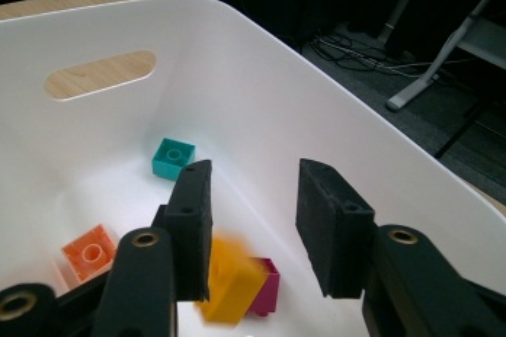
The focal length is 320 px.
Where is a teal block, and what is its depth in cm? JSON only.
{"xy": [172, 157], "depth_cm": 29.5}
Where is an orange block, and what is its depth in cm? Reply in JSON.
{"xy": [89, 252], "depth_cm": 22.2}
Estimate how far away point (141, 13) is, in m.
0.216
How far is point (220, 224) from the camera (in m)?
0.277
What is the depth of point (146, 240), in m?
0.069
